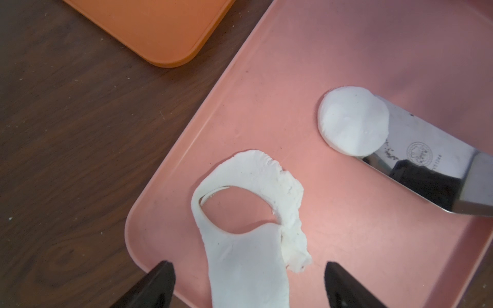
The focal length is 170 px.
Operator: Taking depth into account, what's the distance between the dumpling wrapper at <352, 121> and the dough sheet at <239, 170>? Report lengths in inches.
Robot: 4.5 in.
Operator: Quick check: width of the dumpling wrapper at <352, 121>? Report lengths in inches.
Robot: 2.5 in.
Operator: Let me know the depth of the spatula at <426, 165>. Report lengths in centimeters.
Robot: 15.8 cm.
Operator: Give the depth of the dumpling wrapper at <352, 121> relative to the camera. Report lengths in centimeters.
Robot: 16.3 cm.
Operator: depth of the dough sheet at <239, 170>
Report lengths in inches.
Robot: 6.3 in.
